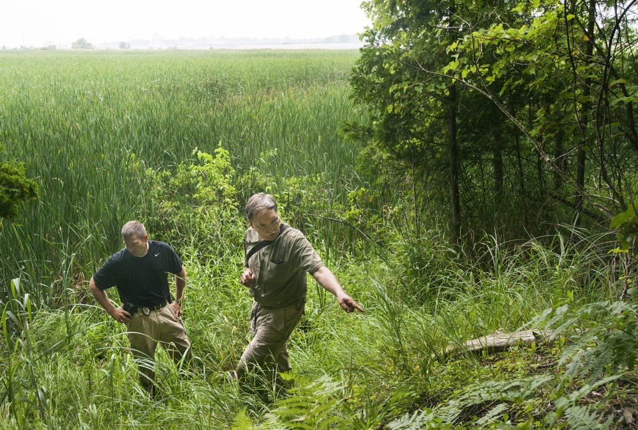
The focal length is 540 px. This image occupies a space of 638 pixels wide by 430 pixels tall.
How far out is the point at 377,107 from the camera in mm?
4762

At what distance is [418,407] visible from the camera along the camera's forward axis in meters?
2.36

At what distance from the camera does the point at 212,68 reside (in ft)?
68.2

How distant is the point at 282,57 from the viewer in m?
32.5

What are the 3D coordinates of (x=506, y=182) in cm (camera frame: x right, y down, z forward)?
(164, -29, 473)

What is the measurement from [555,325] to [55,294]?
3.98 m

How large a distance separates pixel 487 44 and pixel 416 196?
1535mm

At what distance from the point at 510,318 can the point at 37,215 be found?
156 inches

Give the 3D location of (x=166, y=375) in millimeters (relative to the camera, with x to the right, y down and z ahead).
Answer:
(-863, 910, 3080)

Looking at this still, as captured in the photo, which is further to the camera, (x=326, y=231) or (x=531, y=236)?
(x=326, y=231)

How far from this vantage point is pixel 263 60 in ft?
86.2

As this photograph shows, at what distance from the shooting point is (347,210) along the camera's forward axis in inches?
230

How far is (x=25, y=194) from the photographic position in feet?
11.5

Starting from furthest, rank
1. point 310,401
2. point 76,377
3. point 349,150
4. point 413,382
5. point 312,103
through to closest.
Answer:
point 312,103
point 349,150
point 76,377
point 413,382
point 310,401

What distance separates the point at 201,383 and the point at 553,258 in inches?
104

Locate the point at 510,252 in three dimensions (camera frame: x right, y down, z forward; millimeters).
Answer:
(1599, 317, 4531)

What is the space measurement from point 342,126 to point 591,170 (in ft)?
7.34

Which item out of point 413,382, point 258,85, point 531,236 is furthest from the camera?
point 258,85

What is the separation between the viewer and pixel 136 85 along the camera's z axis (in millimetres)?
13883

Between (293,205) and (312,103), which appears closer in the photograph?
(293,205)

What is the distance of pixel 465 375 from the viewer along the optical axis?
246cm

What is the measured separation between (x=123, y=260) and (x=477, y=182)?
10.3ft

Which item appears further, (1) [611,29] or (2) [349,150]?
(2) [349,150]
